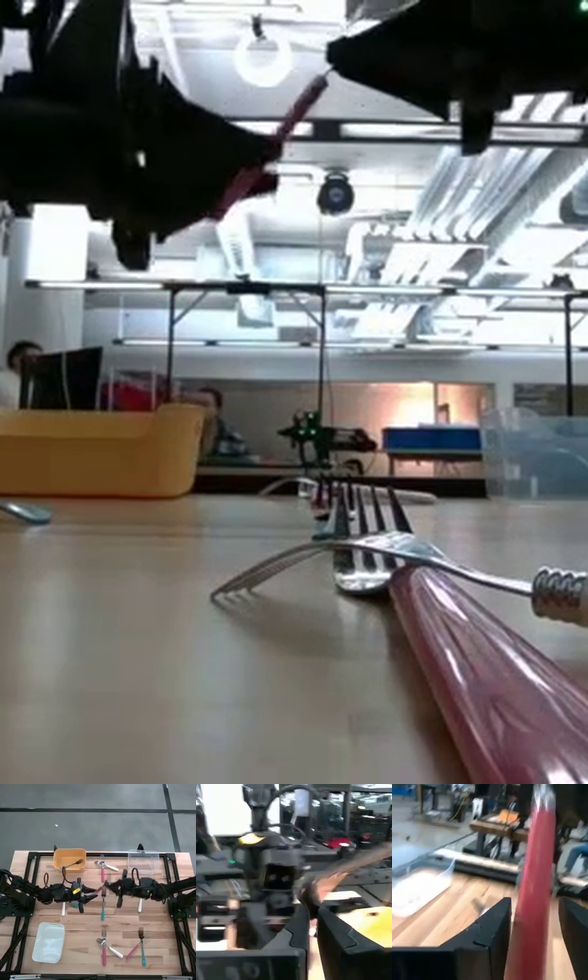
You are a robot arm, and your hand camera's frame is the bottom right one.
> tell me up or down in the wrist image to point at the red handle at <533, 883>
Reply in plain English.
Up.
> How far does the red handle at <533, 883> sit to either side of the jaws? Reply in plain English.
Probably 0.003 metres to the left.
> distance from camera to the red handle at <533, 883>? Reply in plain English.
Roughly 0.103 metres.
